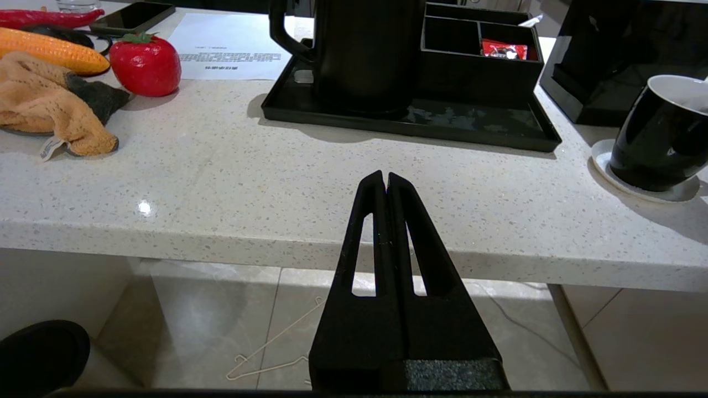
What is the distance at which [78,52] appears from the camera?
0.49 metres

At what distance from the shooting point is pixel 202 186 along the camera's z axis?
0.36 meters

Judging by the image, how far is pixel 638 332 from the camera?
0.94 metres

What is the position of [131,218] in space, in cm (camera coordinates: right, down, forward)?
(-20.3, 1.3, 32.5)

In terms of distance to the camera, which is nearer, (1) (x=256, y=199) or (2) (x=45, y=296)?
(1) (x=256, y=199)

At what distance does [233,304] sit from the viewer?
123.5cm

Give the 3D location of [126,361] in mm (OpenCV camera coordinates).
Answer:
(-701, 483, 1093)

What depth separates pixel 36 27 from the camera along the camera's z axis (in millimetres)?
527

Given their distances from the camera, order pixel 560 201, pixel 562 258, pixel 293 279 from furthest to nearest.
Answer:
pixel 293 279 > pixel 560 201 > pixel 562 258

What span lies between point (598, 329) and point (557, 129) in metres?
0.92

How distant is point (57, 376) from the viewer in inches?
30.41

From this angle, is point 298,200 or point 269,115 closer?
point 298,200

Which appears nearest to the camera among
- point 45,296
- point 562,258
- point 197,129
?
point 562,258

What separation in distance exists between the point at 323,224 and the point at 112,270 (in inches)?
46.77

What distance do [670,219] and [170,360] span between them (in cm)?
124.7

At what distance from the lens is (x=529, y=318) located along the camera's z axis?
126.3cm

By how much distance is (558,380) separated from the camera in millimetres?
1124

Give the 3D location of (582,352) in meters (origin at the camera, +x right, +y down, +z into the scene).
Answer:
(0.742, 0.484, 1.163)

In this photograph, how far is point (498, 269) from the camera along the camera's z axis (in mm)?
334

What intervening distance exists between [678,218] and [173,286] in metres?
1.36

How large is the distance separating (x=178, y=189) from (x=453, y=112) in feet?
1.13

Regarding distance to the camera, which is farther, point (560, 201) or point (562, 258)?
point (560, 201)

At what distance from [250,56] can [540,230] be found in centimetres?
49.2
